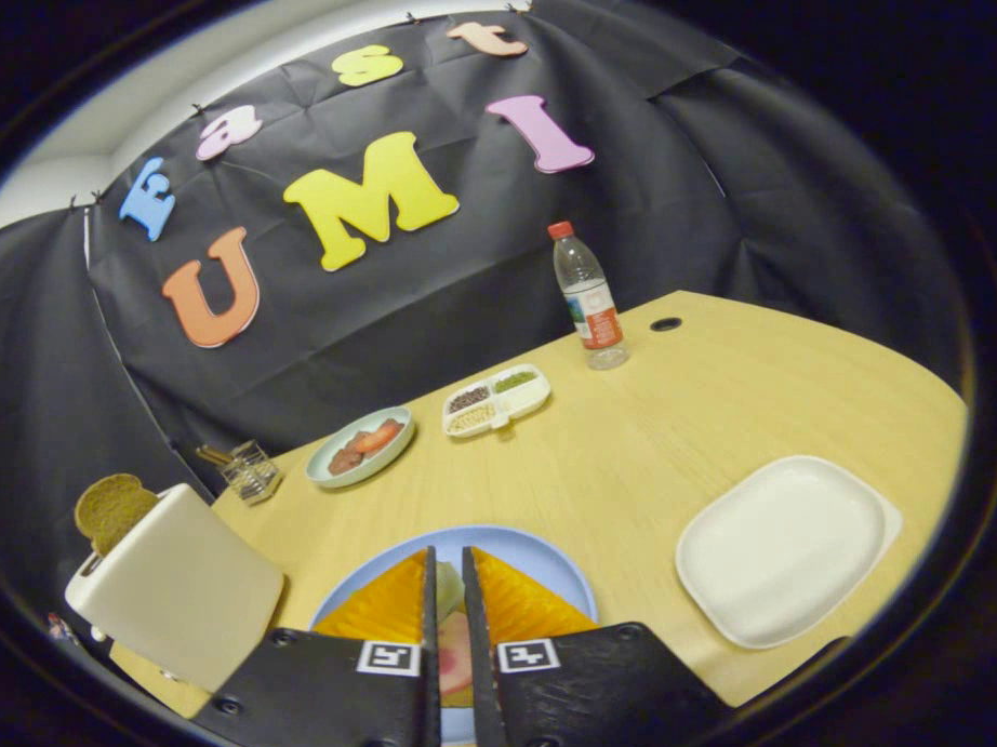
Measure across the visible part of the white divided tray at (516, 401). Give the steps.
Real size ≈ 17.2 cm
Edges: (443, 423), (547, 380)
Size in the image = √((547 − 443)² + (423 − 380)²) = 113 px
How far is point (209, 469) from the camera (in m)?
0.837
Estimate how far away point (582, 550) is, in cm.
22.1
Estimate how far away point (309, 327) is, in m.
0.778
